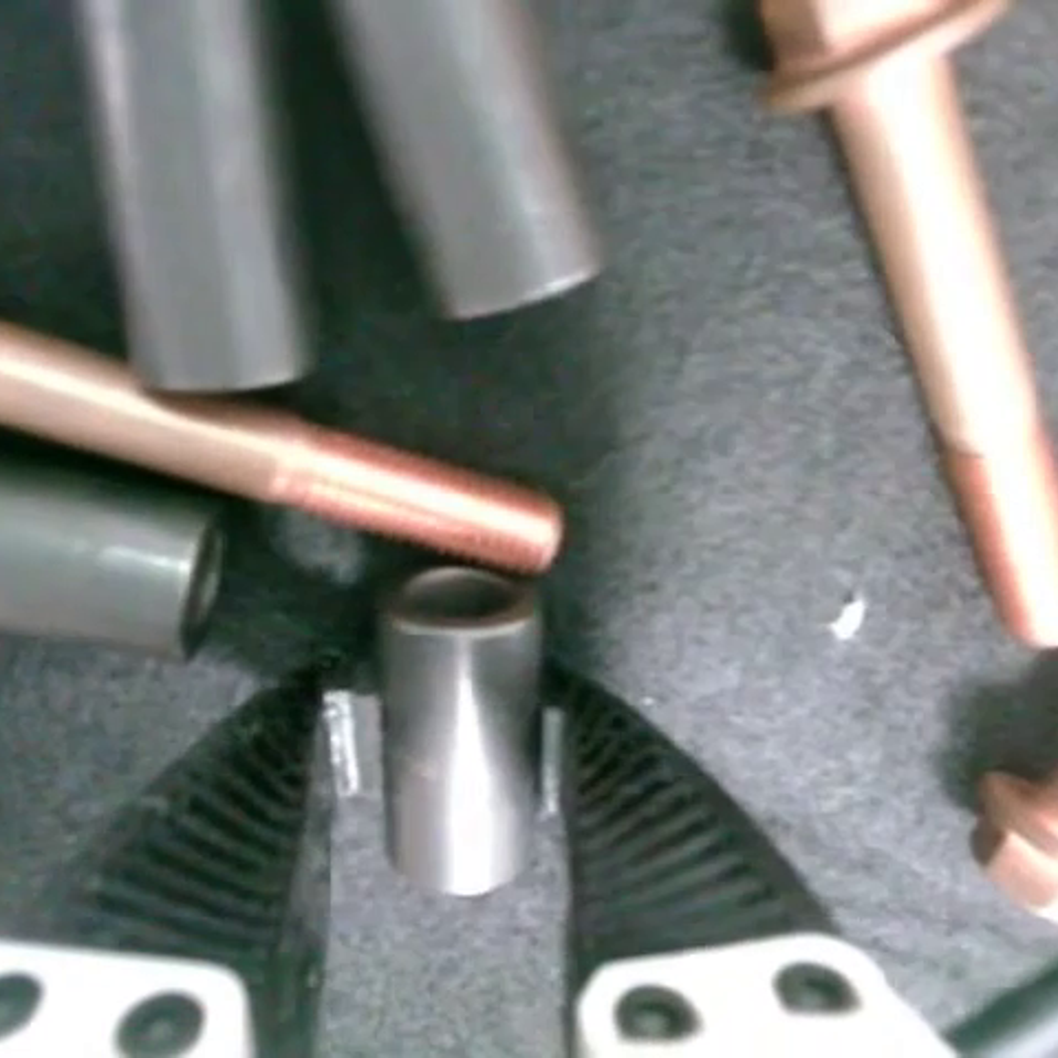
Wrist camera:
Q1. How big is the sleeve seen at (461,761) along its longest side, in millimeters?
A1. around 40 millimeters

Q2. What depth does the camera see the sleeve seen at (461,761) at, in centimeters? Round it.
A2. around 12 centimeters

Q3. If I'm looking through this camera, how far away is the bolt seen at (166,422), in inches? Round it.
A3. around 5 inches

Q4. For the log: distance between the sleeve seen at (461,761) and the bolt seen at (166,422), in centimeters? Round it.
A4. around 5 centimeters

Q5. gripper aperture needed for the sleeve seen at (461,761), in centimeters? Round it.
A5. around 2 centimeters

